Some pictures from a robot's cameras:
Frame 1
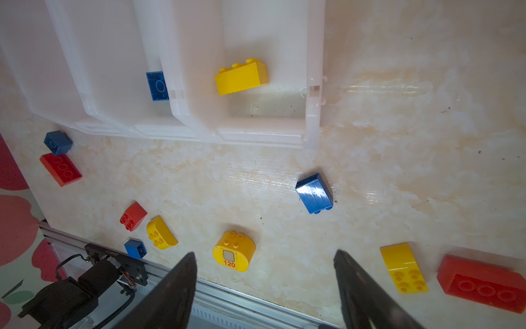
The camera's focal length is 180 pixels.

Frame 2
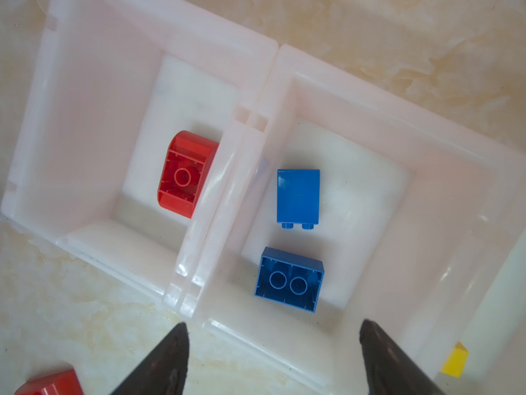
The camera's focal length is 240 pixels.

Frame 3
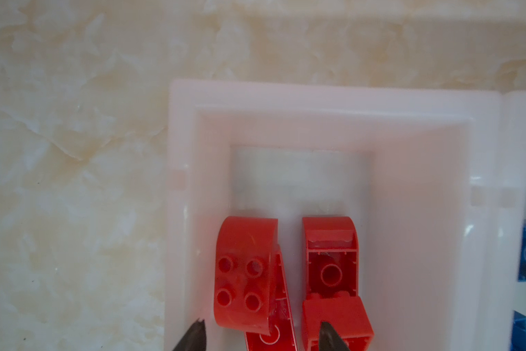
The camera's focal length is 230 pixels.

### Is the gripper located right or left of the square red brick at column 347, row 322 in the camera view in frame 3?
left

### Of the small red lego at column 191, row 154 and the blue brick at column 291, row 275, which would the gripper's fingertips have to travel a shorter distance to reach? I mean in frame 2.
the blue brick

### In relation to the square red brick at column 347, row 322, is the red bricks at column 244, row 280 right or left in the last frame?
left

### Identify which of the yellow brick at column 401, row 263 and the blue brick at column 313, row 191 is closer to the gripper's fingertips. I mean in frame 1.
the blue brick

